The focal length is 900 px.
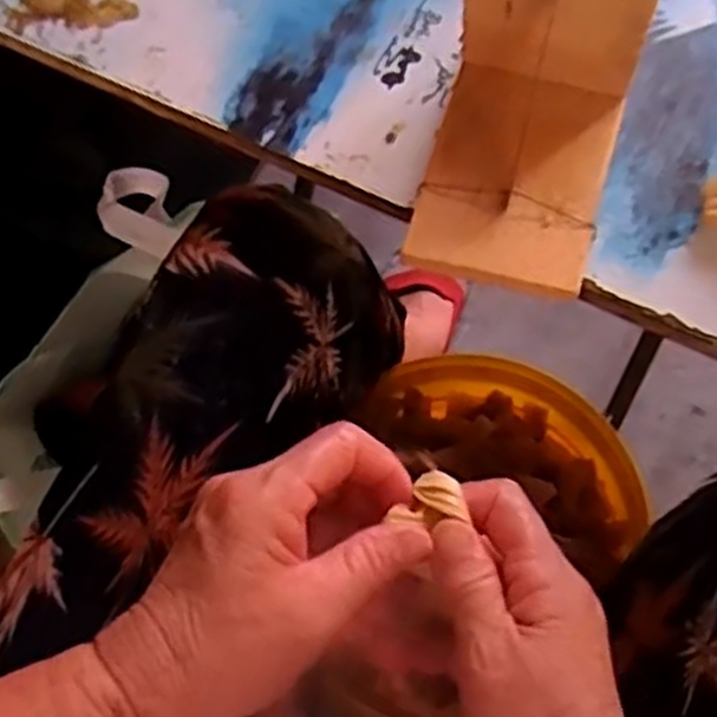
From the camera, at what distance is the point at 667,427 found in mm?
826

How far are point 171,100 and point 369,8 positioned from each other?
0.099 meters

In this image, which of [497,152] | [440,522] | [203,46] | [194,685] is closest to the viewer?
[194,685]

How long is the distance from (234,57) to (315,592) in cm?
24.6

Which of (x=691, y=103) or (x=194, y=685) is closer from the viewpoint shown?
(x=194, y=685)

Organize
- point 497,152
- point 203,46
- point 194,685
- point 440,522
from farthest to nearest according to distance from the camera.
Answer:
point 203,46 → point 497,152 → point 440,522 → point 194,685

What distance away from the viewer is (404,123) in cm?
40.0

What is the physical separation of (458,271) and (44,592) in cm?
22.7

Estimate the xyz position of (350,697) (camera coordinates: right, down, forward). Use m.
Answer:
(-0.005, 0.198, 0.516)

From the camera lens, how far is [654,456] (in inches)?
31.99

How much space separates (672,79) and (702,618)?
0.263 m

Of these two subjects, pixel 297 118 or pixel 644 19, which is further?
pixel 297 118

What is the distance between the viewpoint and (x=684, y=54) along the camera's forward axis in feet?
1.325

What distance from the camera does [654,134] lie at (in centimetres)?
39.0

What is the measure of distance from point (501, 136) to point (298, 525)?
0.609 ft

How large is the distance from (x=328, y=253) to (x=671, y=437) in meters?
0.514

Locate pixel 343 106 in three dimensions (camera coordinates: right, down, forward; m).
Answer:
(-0.006, -0.111, 0.403)

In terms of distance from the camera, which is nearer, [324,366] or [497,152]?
[497,152]

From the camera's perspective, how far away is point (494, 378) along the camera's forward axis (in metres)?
0.631

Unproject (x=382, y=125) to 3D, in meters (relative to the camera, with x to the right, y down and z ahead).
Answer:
(0.011, -0.102, 0.399)

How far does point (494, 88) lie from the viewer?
39.0cm

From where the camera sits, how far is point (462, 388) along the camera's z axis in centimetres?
68.0

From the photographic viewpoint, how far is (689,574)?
0.460 meters
